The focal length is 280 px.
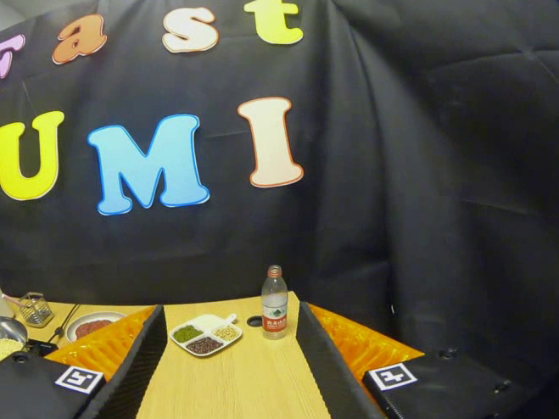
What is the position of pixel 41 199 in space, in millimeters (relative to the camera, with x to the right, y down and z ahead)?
(-768, -25, 640)

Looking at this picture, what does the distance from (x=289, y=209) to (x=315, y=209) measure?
0.305ft

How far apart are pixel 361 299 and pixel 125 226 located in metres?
0.861

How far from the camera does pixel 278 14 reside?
2.657 feet

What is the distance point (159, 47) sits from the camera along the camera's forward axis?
69.5cm

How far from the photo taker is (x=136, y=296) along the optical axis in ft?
2.548

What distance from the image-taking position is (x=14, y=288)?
628mm

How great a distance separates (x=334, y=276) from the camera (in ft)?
3.068

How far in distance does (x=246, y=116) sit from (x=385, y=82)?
19.23 inches

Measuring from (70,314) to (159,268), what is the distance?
14.74 inches

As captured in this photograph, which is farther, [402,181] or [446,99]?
[402,181]

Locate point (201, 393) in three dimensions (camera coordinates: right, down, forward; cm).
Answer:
(-13.3, 42.5, 41.8)

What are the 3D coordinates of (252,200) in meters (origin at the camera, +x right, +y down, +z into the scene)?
(-0.084, -0.031, 0.846)

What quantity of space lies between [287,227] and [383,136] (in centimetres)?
46.6

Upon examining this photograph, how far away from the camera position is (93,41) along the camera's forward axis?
613 millimetres

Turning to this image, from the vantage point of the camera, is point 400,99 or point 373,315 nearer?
point 400,99

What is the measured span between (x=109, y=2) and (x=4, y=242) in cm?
113.1

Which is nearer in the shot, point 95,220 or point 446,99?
point 446,99

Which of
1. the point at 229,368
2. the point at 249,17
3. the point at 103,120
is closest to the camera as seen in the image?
the point at 229,368

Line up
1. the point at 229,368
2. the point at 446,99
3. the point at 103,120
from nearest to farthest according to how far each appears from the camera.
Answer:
the point at 229,368, the point at 446,99, the point at 103,120

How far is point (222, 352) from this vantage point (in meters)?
0.563

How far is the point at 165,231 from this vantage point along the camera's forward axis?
780 mm

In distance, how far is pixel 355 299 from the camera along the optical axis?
0.929m
